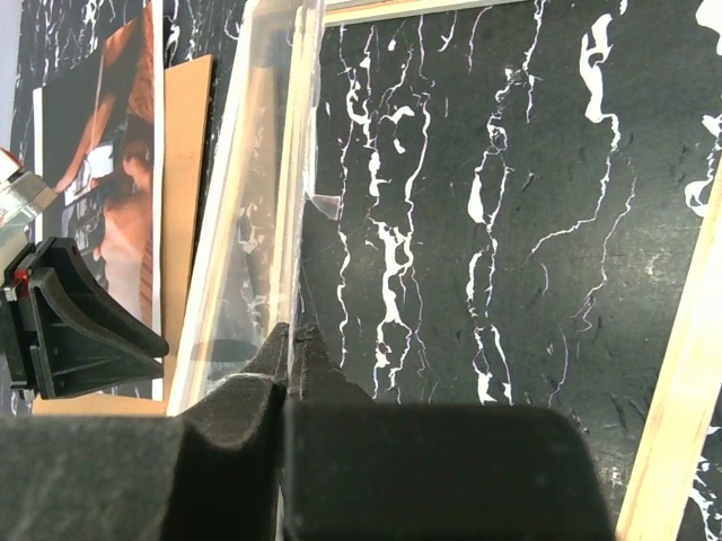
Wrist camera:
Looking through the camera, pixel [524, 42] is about 0.27 metres away.
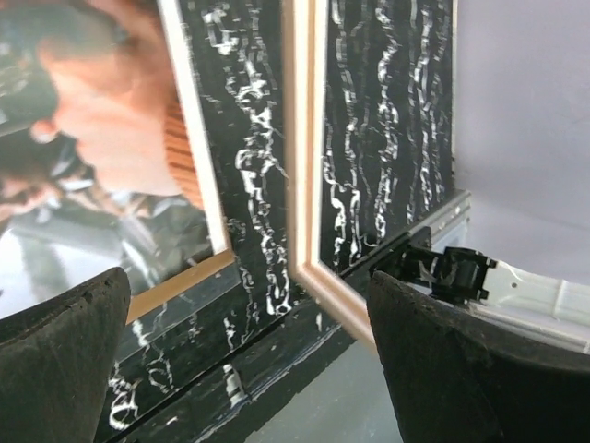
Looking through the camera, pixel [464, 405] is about 0.08 metres away.
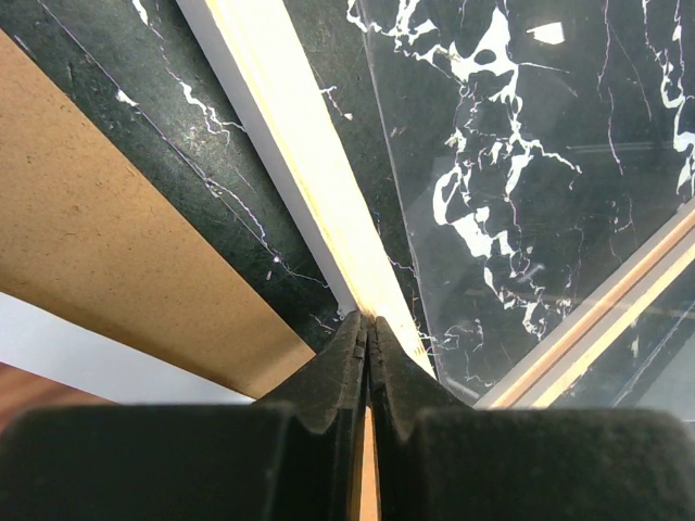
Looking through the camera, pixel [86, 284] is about 0.11 metres away.
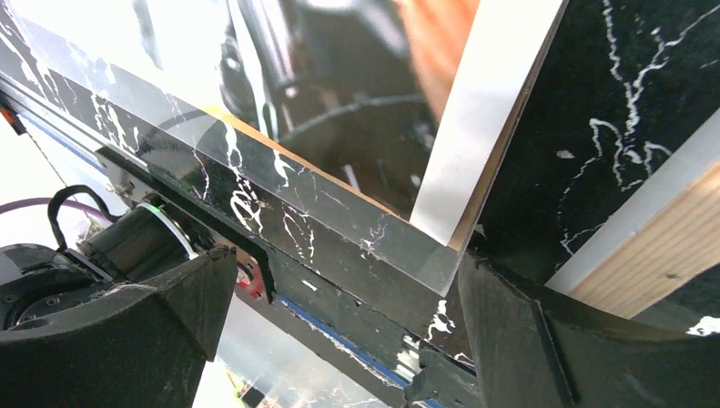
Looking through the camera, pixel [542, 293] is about 0.09 metres away.
